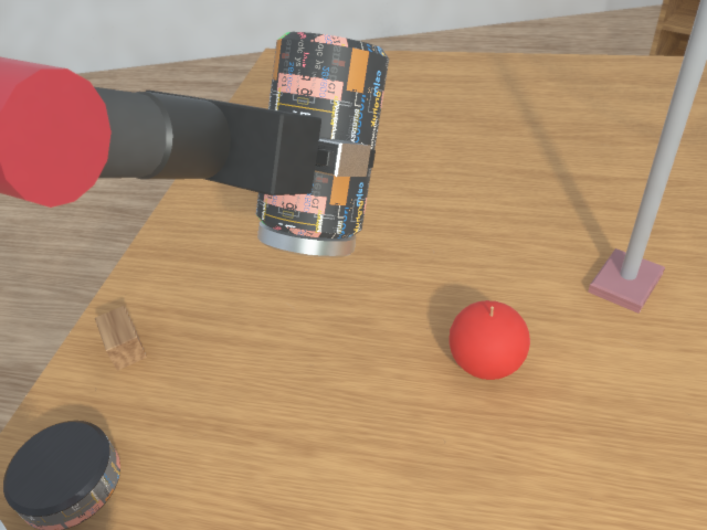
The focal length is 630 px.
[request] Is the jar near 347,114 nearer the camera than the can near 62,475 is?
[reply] Yes.
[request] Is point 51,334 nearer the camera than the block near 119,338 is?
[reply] No.
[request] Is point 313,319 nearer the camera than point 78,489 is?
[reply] No.
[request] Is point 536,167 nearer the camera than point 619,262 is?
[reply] No.
